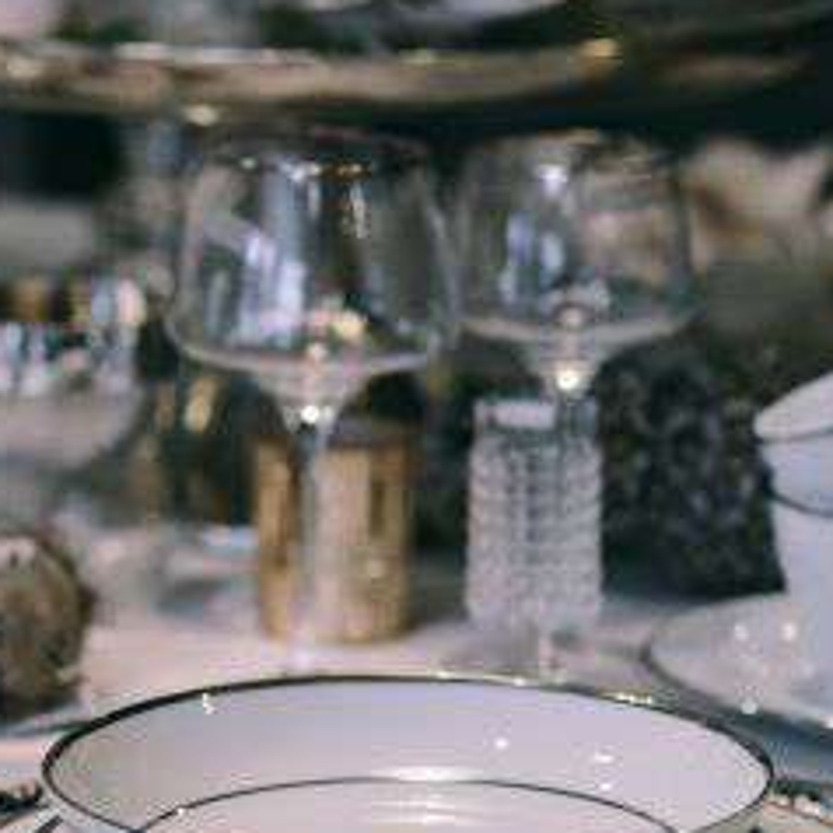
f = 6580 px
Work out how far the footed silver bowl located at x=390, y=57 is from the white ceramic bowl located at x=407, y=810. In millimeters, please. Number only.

428

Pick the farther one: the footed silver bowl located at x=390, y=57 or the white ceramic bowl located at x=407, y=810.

footed silver bowl

